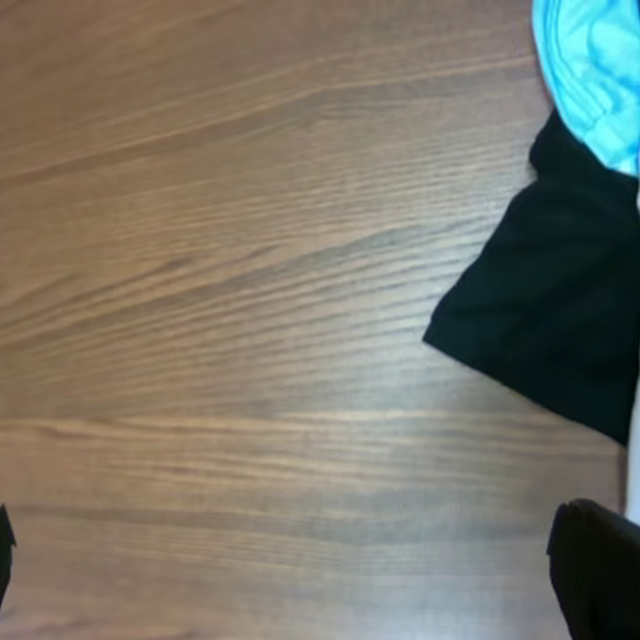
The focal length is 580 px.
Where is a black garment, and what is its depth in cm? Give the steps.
Position in the image: (539, 313)
Endpoints: (521, 393), (637, 183)
Apparent size = sqrt((637 - 521)^2 + (393 - 183)^2) = 240 px
True size ≈ 13.4 cm
Depth = focal length * true size / apparent size = 580 * 13.4 / 240 = 32.4 cm
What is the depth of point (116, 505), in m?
0.459
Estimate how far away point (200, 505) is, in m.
0.432
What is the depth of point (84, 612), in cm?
47.0
